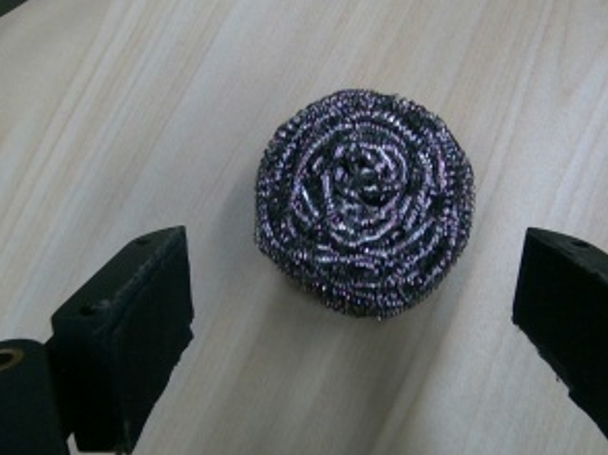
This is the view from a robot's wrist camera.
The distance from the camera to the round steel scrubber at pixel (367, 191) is 11 centimetres.
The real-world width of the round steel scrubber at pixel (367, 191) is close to 5 centimetres.
